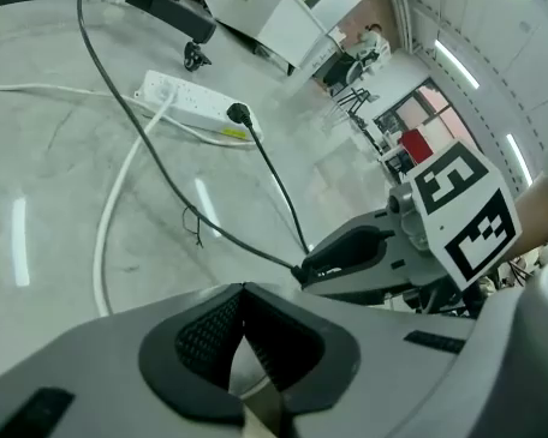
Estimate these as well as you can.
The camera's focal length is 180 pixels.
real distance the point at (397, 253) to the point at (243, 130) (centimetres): 29
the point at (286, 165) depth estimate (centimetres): 40
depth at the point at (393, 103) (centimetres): 446
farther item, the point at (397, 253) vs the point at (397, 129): point at (397, 129)
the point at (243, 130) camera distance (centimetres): 30
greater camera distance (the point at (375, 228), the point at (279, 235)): point at (279, 235)
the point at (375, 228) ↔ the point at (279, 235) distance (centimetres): 14
